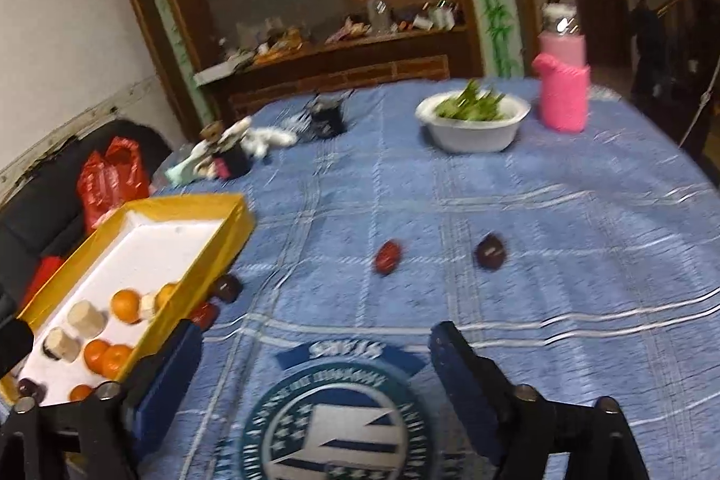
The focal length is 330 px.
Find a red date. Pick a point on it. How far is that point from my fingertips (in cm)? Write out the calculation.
Where the fingertips would meet: at (317, 324), depth ~ 12.9 cm
Red date: at (389, 253), depth ~ 25.9 cm
Ahead = object depth - fingertip depth = 25.9 - 12.9 = 13.0 cm
Right of the fingertips ~ 5.9 cm
Down from the fingertips ~ -2.0 cm
Straight-line distance = sqrt(ahead**2 + right**2 + down**2) = sqrt(13.0**2 + 5.9**2 + (-2.0)**2) = 14.4 cm
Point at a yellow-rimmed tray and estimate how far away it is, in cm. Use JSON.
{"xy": [113, 232], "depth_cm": 41.7}
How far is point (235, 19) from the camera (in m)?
1.34
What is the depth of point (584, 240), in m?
0.22
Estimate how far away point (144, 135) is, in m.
1.36
